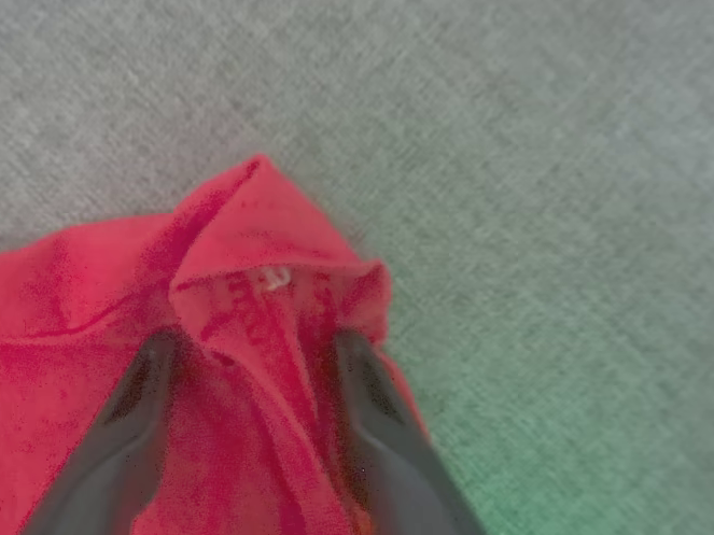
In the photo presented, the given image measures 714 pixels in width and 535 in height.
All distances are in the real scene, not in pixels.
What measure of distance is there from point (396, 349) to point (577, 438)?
1.51 inches

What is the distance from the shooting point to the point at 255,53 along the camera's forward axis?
10.4 centimetres

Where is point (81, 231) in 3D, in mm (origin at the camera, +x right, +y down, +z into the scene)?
(-54, -7, 97)

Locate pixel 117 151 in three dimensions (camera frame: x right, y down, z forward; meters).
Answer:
(-0.048, -0.024, 0.101)

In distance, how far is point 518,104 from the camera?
110mm

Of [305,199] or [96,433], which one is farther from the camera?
[305,199]

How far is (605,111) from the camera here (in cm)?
11.2

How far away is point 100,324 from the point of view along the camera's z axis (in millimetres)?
97

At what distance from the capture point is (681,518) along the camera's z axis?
0.380 ft

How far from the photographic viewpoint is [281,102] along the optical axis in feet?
0.343

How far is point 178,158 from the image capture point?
102 mm

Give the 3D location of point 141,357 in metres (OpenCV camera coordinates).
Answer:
(-0.038, 0.016, 0.088)

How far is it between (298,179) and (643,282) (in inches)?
2.69

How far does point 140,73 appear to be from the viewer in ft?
0.330

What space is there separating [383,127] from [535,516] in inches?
3.20

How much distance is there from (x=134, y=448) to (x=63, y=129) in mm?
67

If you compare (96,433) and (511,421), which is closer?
(96,433)

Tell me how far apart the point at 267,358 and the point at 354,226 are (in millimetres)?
31

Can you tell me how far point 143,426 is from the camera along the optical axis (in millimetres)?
76

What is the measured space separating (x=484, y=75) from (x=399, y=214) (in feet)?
0.103
